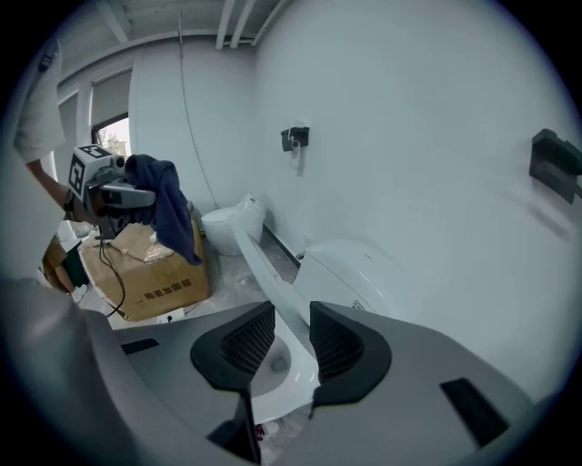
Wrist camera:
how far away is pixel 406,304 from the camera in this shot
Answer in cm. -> 23.7 centimetres
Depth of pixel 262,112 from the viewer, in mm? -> 1136 millimetres
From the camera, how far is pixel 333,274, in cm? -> 37.9 centimetres
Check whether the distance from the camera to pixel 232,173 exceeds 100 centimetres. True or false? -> True
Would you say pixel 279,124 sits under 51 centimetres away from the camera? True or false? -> False
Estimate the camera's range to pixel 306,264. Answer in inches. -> 18.7 inches
